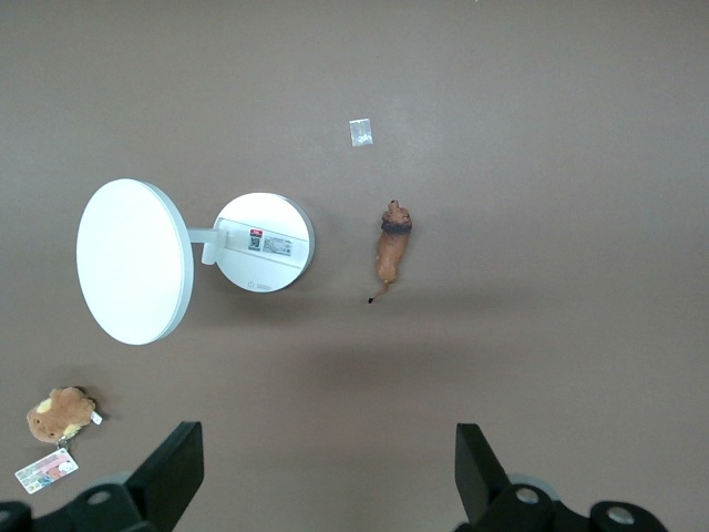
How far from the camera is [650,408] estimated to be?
0.53m

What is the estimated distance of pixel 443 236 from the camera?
1.697 feet

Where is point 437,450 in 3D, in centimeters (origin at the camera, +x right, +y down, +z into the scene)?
(10.3, 23.5, 55.9)

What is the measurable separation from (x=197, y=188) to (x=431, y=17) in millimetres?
340

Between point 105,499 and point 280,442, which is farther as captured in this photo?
point 280,442

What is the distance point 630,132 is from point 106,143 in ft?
2.05

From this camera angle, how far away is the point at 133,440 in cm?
58.9

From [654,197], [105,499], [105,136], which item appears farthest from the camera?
[105,136]

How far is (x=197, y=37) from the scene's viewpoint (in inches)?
19.74

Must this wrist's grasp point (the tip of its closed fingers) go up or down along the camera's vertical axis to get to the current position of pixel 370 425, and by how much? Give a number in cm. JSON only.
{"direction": "down", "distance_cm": 13.9}

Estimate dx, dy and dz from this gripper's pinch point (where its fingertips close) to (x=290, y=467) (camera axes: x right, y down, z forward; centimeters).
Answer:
(-8.0, 20.3, 41.4)

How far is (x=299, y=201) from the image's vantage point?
52.3cm

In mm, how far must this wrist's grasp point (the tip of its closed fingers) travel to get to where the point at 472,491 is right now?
58

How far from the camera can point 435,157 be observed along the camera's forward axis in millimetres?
504

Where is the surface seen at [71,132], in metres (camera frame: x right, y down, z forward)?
(-0.356, -0.172, 0.529)

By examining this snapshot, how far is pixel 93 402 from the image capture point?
0.57m

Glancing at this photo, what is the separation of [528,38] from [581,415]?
1.497 ft

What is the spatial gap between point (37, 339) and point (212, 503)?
0.33m

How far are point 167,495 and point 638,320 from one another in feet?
1.83

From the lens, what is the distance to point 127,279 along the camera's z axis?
0.30m

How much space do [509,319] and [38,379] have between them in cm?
63.4

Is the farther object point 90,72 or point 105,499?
point 90,72

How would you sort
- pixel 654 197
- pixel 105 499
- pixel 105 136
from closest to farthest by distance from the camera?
pixel 105 499, pixel 654 197, pixel 105 136

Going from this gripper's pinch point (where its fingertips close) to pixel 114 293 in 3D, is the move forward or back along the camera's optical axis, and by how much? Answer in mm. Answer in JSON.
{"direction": "forward", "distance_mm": 149}

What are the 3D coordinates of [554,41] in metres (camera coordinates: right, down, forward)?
(0.220, -0.256, 0.476)

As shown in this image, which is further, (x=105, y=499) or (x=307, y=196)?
(x=307, y=196)

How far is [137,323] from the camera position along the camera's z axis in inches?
12.00
